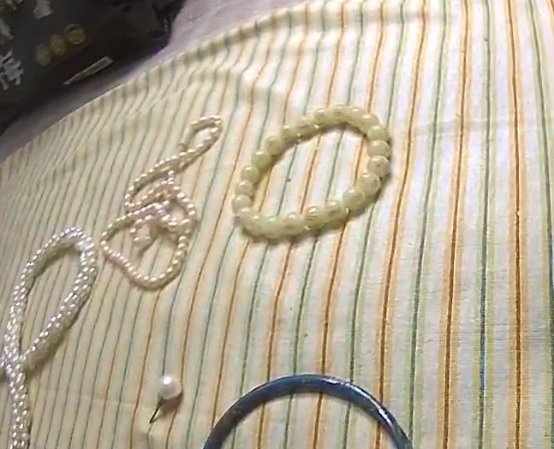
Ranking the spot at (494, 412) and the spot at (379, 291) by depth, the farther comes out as the spot at (379, 291).
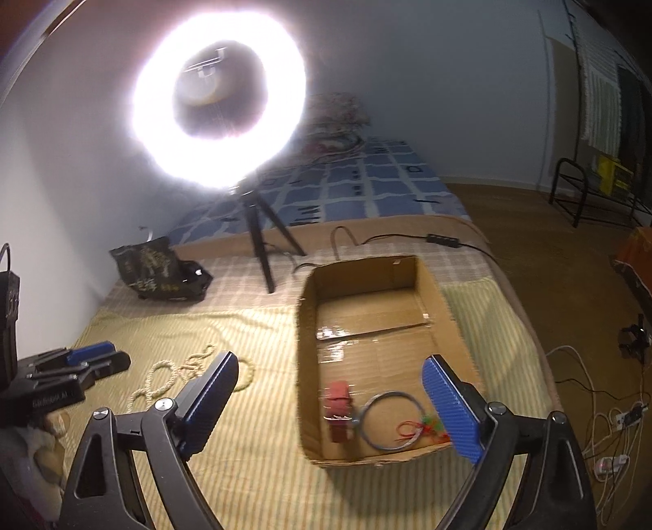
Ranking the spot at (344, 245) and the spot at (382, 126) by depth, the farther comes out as the spot at (382, 126).
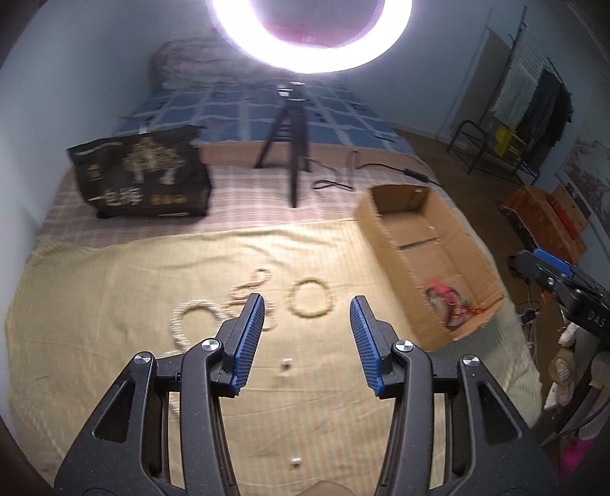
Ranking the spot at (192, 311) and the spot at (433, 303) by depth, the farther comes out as the spot at (433, 303).
